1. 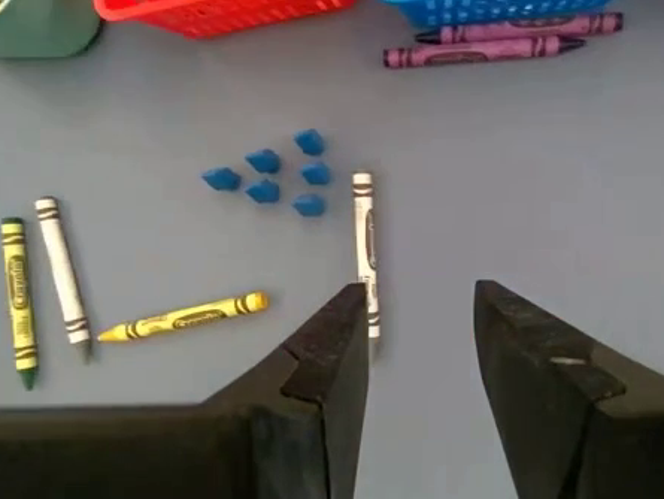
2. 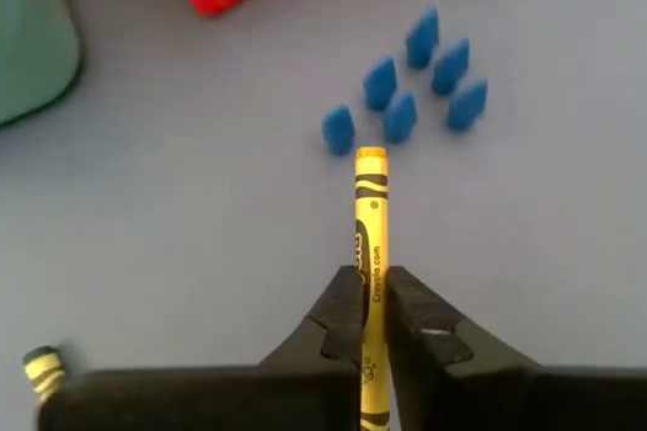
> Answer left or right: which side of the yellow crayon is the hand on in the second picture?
right
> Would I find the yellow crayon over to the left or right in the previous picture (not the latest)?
left
